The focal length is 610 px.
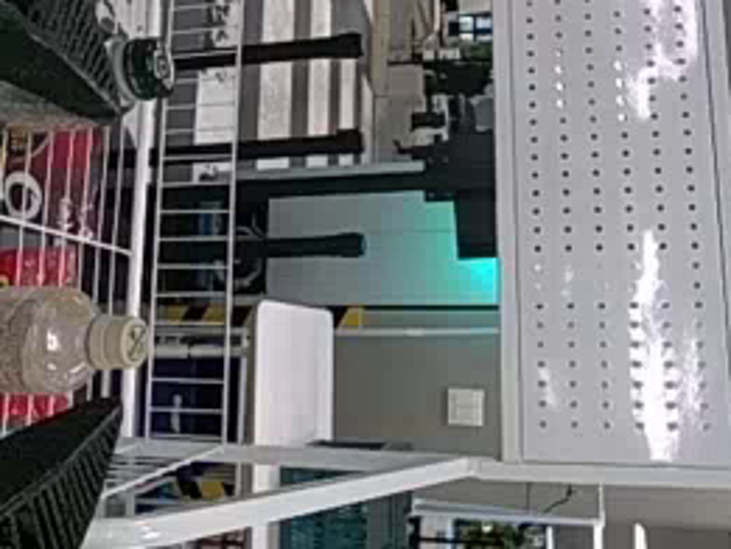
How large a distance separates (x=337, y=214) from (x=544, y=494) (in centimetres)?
123.7

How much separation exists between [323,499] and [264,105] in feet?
10.808

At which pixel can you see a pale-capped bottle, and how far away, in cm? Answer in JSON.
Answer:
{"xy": [18, 340], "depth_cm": 30.6}

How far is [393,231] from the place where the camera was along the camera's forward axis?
2.288 meters

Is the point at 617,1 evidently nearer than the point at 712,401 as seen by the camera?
No

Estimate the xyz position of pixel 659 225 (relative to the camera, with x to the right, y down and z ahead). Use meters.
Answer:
(0.243, -0.041, 0.503)

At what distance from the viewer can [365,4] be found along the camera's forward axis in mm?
6470

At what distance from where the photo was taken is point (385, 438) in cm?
218.3

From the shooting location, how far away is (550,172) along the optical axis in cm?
52.1

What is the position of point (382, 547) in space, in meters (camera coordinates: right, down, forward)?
(0.034, 0.554, 1.249)

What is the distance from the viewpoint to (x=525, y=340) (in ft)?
1.650

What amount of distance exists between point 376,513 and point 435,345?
0.975m

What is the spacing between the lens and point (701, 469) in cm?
46.2

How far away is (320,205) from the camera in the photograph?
2376mm

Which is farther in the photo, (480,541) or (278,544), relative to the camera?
(480,541)

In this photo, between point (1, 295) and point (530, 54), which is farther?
point (530, 54)

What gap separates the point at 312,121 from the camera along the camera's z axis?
4.350 meters

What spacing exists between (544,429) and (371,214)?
73.61 inches
